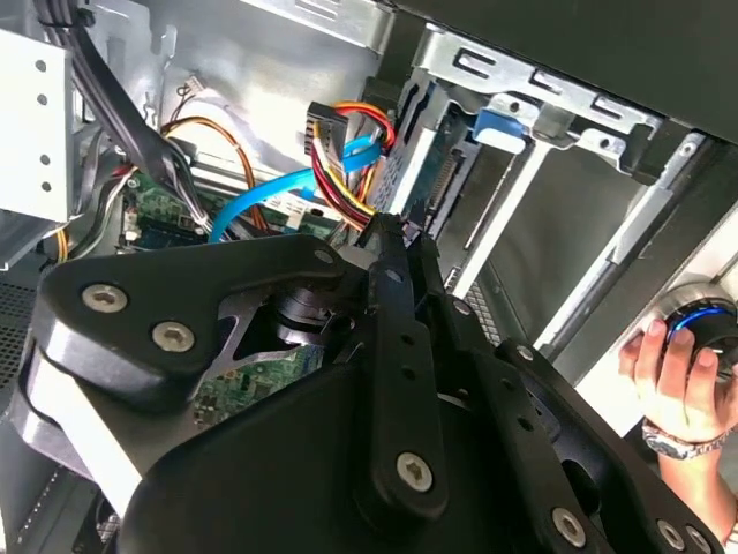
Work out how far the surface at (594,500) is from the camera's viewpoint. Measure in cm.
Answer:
~9.1 centimetres
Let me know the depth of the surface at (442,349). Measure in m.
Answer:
~0.115 metres
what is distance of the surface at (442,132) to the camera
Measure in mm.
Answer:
~169 millimetres
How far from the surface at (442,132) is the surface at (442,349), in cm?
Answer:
~9.0 centimetres
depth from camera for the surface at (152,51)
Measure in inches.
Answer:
~8.8 inches
